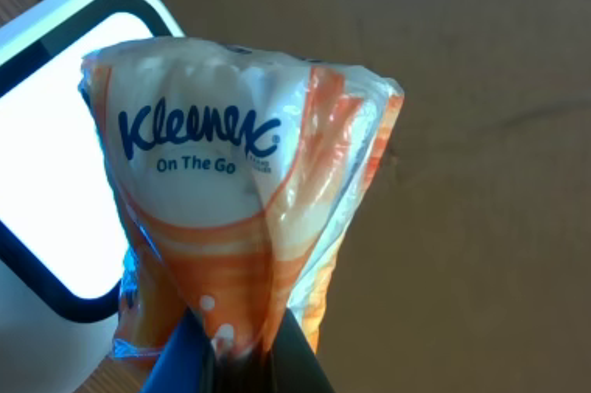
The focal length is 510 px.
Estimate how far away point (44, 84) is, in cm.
13.5
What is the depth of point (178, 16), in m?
0.245
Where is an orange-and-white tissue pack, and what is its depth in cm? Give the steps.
Location: (243, 131)
Opposite edges: (241, 49), (246, 355)
Size in the image = √((246 − 241)² + (355 − 49)²) = 306 px
Real size ≈ 4.8 cm
Distance from the camera = focal length × real size / size in the image = 510 × 4.8 / 306 = 8.0 cm
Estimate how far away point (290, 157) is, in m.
0.075
